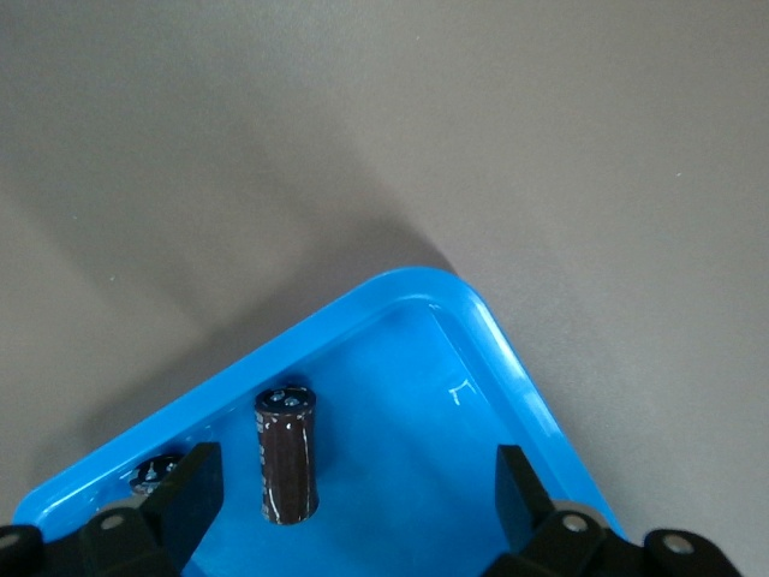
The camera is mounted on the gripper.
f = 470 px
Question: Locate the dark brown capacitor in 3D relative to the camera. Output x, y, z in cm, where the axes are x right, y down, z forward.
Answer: (-4.8, 5.3, 21.3)

